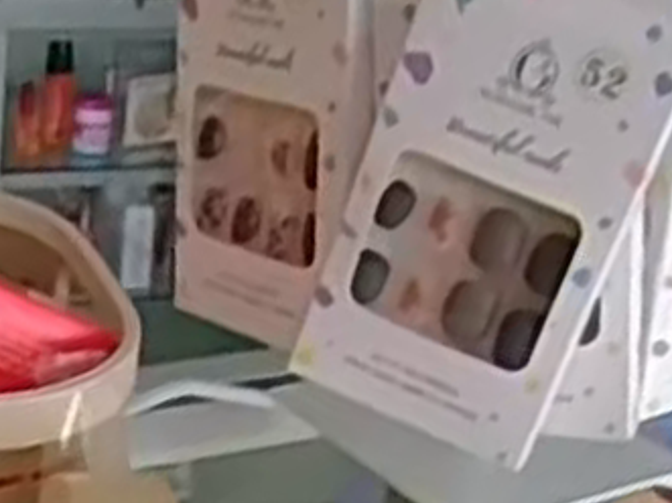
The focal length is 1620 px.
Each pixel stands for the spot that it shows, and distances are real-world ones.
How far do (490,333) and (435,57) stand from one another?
75 millimetres

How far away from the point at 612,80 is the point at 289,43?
0.092 metres

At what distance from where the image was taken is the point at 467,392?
1.415ft

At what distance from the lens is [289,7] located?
441 mm

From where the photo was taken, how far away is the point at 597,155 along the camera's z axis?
16.02 inches

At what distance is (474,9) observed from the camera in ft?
1.330

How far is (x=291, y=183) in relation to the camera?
1.524ft

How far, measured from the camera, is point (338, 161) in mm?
442

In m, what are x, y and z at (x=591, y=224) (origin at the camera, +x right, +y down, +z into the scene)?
(0.064, -0.007, 0.412)

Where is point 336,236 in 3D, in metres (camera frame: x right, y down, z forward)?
(0.000, -0.004, 0.434)

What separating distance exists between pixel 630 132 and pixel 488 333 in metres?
0.066

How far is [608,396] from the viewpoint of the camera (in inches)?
17.24

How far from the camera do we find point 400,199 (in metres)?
0.431

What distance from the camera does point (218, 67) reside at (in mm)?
464

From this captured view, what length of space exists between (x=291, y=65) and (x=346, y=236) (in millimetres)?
51

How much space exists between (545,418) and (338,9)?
12.3 cm

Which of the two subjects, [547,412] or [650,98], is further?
[547,412]

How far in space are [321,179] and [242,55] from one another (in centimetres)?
4.3

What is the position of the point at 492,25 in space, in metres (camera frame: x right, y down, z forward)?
(0.038, -0.056, 0.405)
